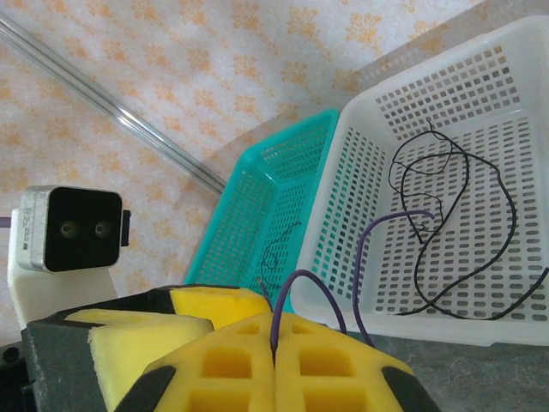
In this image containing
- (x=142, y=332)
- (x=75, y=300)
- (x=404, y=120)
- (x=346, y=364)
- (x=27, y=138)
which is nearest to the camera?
(x=346, y=364)

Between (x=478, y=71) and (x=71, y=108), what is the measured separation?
2.584ft

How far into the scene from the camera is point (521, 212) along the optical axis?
0.35m

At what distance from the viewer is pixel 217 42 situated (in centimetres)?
59.6

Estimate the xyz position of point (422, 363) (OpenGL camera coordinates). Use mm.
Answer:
(149, -165, -343)

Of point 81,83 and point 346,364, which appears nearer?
point 346,364

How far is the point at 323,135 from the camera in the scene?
22.97 inches

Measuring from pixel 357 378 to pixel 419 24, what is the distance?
541 millimetres

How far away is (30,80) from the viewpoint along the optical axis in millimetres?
702

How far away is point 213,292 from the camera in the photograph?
0.18 m

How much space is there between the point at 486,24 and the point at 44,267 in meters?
0.56

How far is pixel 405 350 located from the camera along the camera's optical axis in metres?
0.36

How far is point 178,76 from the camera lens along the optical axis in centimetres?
68.9

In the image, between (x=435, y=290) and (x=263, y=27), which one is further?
(x=263, y=27)

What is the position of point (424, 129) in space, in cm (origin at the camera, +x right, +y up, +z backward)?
(21.6, 10.9, -49.4)

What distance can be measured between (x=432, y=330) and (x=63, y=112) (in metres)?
0.82

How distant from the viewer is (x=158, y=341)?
0.11 meters

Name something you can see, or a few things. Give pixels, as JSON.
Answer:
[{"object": "thin black wire", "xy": [276, 240]}, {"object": "thin purple cable", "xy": [301, 273]}]
